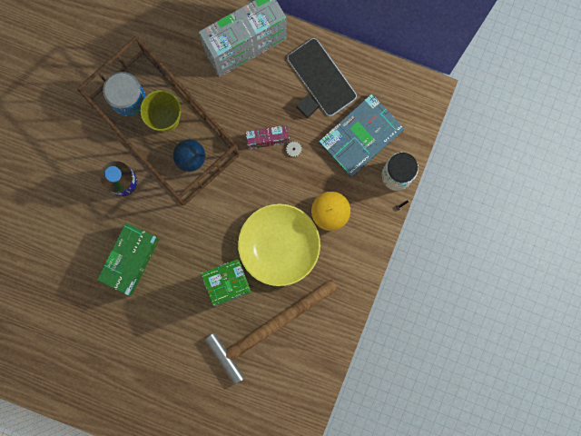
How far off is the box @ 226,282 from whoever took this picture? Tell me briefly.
2.53 m, roughly.

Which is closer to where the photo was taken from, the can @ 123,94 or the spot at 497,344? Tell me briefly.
Looks like the can @ 123,94.

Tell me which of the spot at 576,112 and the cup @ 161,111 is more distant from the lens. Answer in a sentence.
My answer is the spot at 576,112.

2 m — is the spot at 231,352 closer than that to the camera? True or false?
false

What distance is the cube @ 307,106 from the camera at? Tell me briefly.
Depth: 2.67 m.

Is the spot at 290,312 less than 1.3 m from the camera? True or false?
false

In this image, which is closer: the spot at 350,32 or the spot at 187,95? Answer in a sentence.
The closer one is the spot at 187,95.

